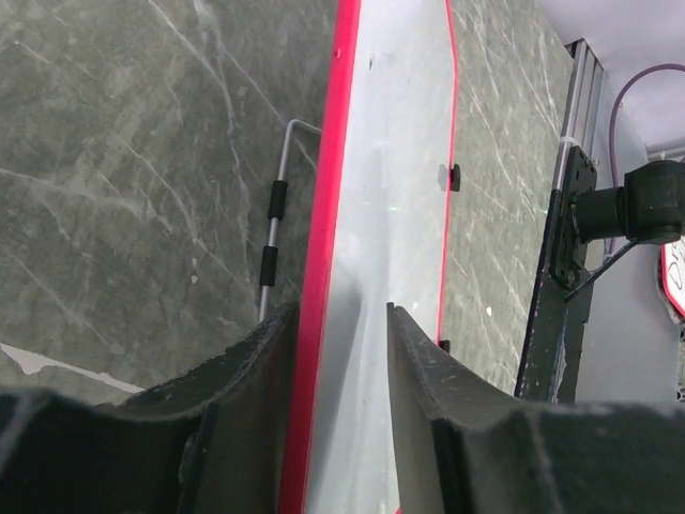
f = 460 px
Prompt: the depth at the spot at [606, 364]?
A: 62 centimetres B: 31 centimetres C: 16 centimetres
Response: A

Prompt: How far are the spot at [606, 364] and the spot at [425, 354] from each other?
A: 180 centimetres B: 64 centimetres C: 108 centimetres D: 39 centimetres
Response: B

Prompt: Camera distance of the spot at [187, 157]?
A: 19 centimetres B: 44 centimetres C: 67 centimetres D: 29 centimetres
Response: D

